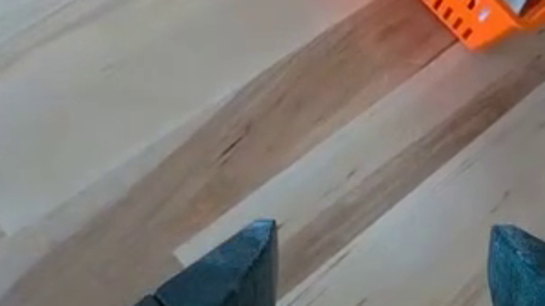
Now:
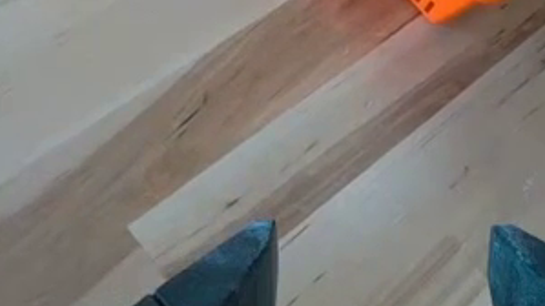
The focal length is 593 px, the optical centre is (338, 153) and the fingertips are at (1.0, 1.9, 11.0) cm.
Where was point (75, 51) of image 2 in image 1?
[123, 82]
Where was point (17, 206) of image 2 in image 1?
[67, 233]
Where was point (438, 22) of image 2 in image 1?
[476, 49]
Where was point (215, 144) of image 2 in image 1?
[258, 172]
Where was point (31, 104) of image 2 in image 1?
[82, 134]
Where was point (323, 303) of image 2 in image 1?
out of view
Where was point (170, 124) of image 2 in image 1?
[213, 153]
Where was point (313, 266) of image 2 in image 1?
[354, 292]
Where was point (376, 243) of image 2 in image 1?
[417, 268]
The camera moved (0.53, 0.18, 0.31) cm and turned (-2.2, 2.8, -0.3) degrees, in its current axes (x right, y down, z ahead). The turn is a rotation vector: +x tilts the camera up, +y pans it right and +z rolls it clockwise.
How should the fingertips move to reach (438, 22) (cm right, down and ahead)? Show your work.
Match in image 1: (476, 49)
Lens distortion: small
Without the rotation = (476, 49) rotated by (2.2, -2.8, 0.3) degrees = (447, 27)
Shift in x = 447 - 438 = 9 px, too small to triangulate
Depth by eye: about 30.1 cm
Right of the camera = (x - centre x) * depth / focal length = (438 - 338) * 30.1 / 593 = 5.1 cm
Down from the camera = (y - centre y) * depth / focal length = (22 - 153) * 30.1 / 593 = -6.6 cm
Offset = (right, down, depth) - fingertips = (5.1, -6.6, 30.1) - (1.0, 1.9, 11.0) = (4.1, -8.5, 19.1) cm
Would closing now pinch that exact spot? no
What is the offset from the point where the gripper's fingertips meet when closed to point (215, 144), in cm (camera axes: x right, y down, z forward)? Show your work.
Match in image 1: (258, 172)
Lens distortion: small
Without the rotation = (258, 172) rotated by (2.2, -2.8, 0.3) degrees = (228, 149)
Shift in x = 228 - 215 = 13 px
Pixels from centre = 228 - 338 = -110 px
Depth = (focal length * move right - pixels from centre * move ahead) / shift = (593 * 0.53 - (-110) * 0.31) / 13 = (314.29 - (-34.1)) / 13 = 348.39 / 13 = 26.8 cm
Right of the camera = (x - centre x) * depth / focal length = (215 - 338) * 26.8 / 593 = -5.6 cm
Down from the camera = (y - centre y) * depth / focal length = (144 - 153) * 26.8 / 593 = -0.4 cm
Offset = (right, down, depth) - fingertips = (-5.6, -0.4, 26.8) - (1.0, 1.9, 11.0) = (-6.6, -2.3, 15.8) cm
Would closing now pinch that exact spot? no
